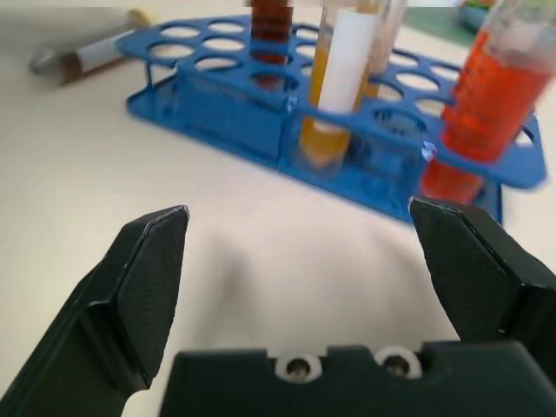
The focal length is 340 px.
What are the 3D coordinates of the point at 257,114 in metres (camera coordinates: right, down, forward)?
(-0.008, -0.050, 0.182)

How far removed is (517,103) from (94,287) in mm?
160

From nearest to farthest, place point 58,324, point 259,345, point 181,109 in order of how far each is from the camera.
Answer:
point 58,324 < point 259,345 < point 181,109

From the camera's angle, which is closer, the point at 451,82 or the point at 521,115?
the point at 521,115

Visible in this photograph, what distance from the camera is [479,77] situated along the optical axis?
5.54 inches

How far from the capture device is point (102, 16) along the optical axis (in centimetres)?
33.3

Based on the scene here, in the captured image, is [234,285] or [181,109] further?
[181,109]

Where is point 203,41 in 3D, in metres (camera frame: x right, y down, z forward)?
(-0.044, -0.106, 0.217)

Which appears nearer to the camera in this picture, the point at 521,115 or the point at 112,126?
the point at 521,115

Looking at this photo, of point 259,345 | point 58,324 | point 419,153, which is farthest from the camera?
point 419,153

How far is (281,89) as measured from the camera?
197 millimetres

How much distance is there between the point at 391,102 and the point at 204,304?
0.450ft

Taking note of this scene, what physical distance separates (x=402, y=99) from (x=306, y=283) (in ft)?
0.39

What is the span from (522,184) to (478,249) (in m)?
0.10

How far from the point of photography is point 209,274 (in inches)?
5.45

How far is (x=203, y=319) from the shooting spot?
0.12 m

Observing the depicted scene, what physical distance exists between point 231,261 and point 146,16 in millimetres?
247

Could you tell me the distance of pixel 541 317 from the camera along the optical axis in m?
0.06

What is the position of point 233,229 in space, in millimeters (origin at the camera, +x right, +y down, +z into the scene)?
(-18, 10, 158)

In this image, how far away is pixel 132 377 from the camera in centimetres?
6.7

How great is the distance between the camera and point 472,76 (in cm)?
14.6

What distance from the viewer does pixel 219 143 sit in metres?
0.20
